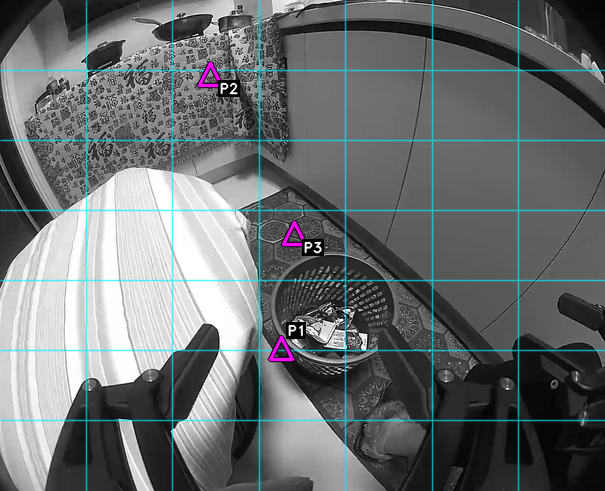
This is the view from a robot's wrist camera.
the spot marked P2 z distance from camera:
76.3 cm
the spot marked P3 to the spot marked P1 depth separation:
29.3 cm
